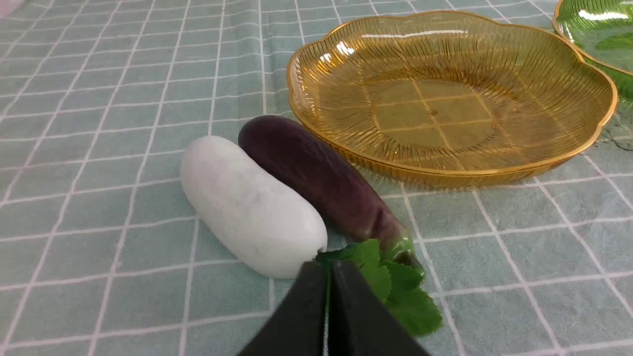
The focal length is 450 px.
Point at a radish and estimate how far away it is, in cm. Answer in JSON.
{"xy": [262, 220], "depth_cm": 23.2}
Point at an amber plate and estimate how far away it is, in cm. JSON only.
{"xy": [456, 99], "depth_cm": 39.9}
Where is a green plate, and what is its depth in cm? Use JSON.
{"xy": [592, 21], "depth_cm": 45.9}
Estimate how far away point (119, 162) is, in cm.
34.9
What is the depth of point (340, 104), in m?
0.396
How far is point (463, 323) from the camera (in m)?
0.237
